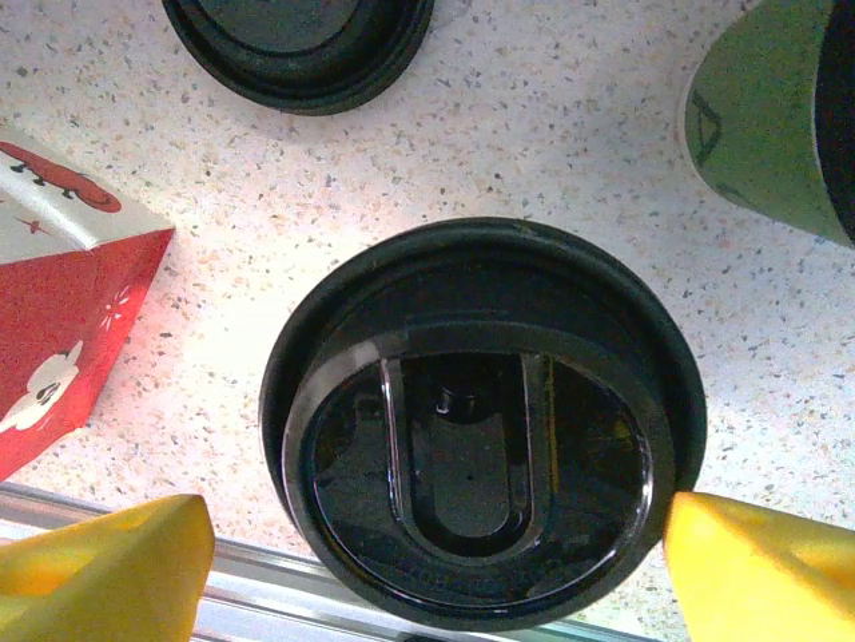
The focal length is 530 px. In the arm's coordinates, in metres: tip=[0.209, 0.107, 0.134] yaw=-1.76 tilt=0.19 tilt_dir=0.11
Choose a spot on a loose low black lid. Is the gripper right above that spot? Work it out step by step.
Loose low black lid: at (301, 46)
Spot straight below the gripper: (438, 507)
Offset right in the image ≈ -0.045 m
Offset up in the image ≈ 0.098 m
Image right, in the arm's axes = (cos(yaw), sin(yaw)) = (cos(-1.76), sin(-1.76)) = (-0.188, -0.982)
Image up, in the arm's axes = (-sin(yaw), cos(yaw)) = (0.982, -0.188)
Move = offset right · image right + offset up · image up = -0.045 · (-0.188, -0.982) + 0.098 · (0.982, -0.188) = (0.105, 0.026) m
Goal = tip + move = (0.209, 0.107) + (0.105, 0.026) = (0.314, 0.133) m
Distance to move = √(0.105² + 0.026²) = 0.108 m
Lined up (within 0.02 m)? 0.108 ≥ 0.02, so no
